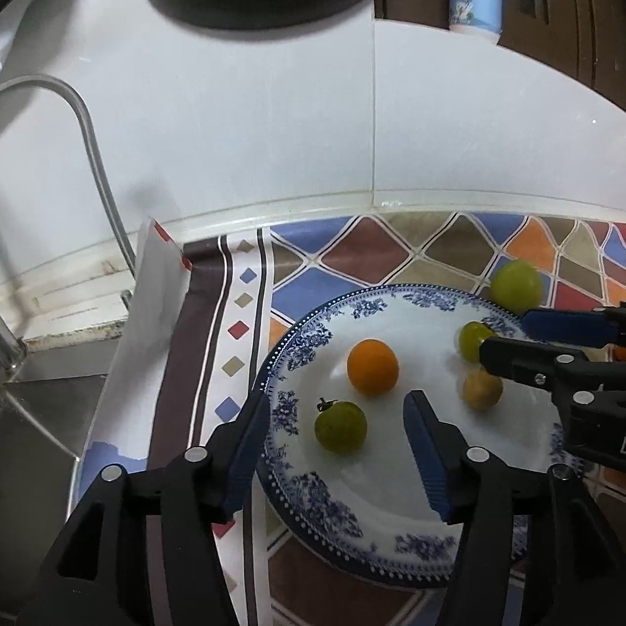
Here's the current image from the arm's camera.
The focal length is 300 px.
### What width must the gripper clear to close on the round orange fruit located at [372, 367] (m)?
0.031m

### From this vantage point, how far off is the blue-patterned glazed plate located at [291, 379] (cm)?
18.7cm

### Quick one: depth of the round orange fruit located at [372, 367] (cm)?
17.1cm

